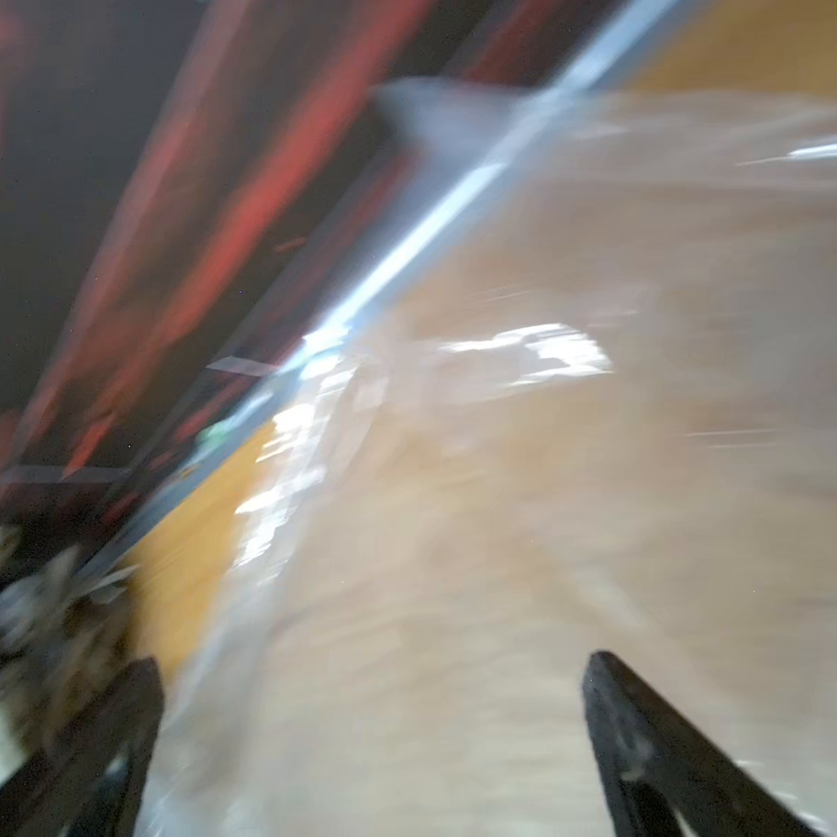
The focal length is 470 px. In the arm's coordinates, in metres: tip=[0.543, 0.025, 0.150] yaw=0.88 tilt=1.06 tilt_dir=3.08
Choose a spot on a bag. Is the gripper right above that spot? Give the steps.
Bag: pixel (623, 435)
Where the gripper would land: (607, 636)
Error right in the picture ≈ 0.018 m
Error up in the picture ≈ 0.072 m
Picture right, in the arm's axes = (cos(yaw), sin(yaw)) = (cos(0.88), sin(0.88)) = (0.637, 0.771)
Picture up, in the arm's axes = (-sin(yaw), cos(yaw)) = (-0.771, 0.637)
Move = error right × picture right + error up × picture up = 0.018 × (0.637, 0.771) + 0.072 × (-0.771, 0.637) = (-0.044, 0.060) m
Goal = tip + move = (0.543, 0.025) + (-0.044, 0.060) = (0.499, 0.085) m
Length of the move = √((-0.044)² + 0.060²) = 0.074 m
Lined up (within 0.02 m)? 0.074 ≥ 0.02, so no
